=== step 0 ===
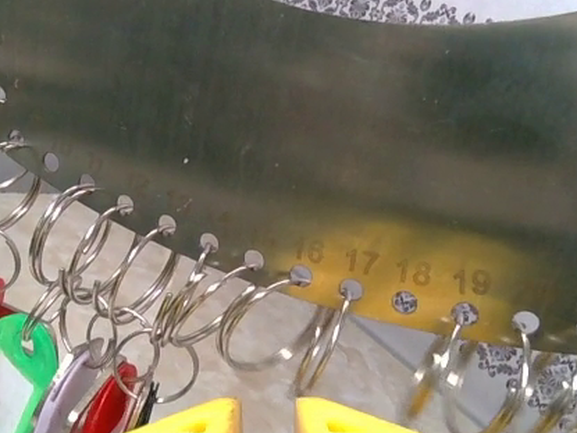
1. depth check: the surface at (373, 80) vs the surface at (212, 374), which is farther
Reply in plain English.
Of the surface at (373, 80) and the surface at (212, 374), the one farther from the camera is the surface at (212, 374).
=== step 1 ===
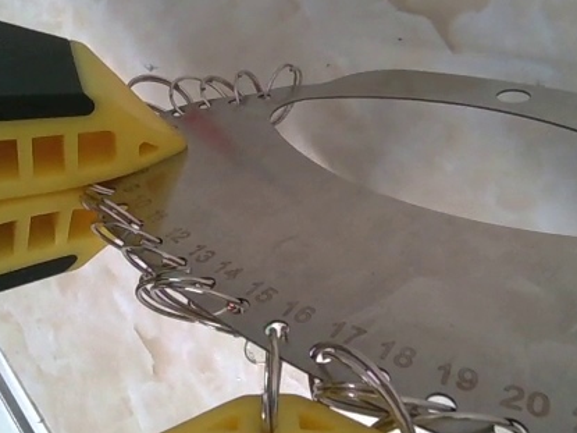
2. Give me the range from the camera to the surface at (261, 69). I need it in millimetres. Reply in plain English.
The surface at (261, 69) sits 225 millimetres from the camera.
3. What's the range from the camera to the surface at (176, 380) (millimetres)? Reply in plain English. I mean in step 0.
The depth of the surface at (176, 380) is 450 millimetres.
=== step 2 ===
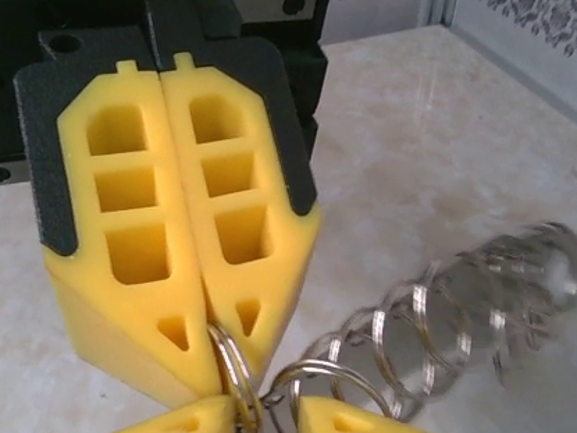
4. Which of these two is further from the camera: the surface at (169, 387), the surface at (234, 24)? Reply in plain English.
Of the surface at (169, 387) and the surface at (234, 24), the more distant from the viewpoint is the surface at (234, 24).
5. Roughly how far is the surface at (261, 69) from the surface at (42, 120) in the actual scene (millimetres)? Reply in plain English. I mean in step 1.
Measured in 3D, the distance from the surface at (261, 69) to the surface at (42, 120) is 121 millimetres.
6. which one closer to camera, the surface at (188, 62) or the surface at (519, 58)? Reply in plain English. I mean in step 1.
From the camera's viewpoint, the closer of the surface at (188, 62) and the surface at (519, 58) is the surface at (519, 58).
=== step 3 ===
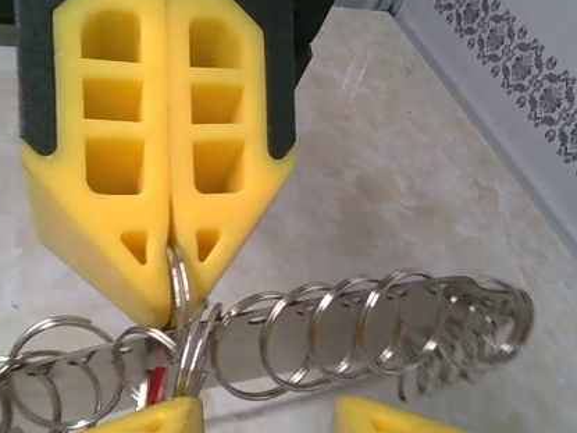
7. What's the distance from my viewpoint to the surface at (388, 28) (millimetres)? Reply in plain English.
Looking through the camera, the surface at (388, 28) is about 795 millimetres away.
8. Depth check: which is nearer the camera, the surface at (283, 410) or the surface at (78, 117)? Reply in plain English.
Of the surface at (283, 410) and the surface at (78, 117), the one in front from the camera's view is the surface at (78, 117).
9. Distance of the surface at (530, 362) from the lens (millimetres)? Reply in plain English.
From where the picture was taken, the surface at (530, 362) is about 465 millimetres away.
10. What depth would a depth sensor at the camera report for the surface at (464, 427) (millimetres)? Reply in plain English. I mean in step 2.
The camera sees the surface at (464, 427) at a depth of 354 millimetres.
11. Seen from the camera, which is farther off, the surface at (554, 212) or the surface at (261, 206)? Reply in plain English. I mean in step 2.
Between the surface at (261, 206) and the surface at (554, 212), the one that lies farther from the camera is the surface at (554, 212).
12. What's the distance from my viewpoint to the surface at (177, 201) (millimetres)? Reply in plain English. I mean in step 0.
The surface at (177, 201) appears at a camera distance of 106 millimetres.
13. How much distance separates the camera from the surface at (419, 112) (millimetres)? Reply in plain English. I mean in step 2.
Looking through the camera, the surface at (419, 112) is about 630 millimetres away.
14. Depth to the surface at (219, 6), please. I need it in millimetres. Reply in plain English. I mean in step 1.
From the lens, the surface at (219, 6) is about 233 millimetres away.
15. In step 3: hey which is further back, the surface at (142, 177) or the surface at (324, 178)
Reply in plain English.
Of the two, the surface at (142, 177) and the surface at (324, 178), the farther is the surface at (324, 178).
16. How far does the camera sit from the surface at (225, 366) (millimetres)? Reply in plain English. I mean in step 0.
The surface at (225, 366) is at a depth of 494 millimetres.
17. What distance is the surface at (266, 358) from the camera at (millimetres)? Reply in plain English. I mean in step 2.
The range from the camera to the surface at (266, 358) is 97 millimetres.
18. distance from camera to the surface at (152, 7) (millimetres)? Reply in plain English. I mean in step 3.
The surface at (152, 7) sits 99 millimetres from the camera.
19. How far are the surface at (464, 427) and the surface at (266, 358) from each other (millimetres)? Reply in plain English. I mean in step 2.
From the surface at (464, 427) to the surface at (266, 358) it is 304 millimetres.
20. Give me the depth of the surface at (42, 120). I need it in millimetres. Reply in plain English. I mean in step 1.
The picture puts the surface at (42, 120) at a depth of 119 millimetres.
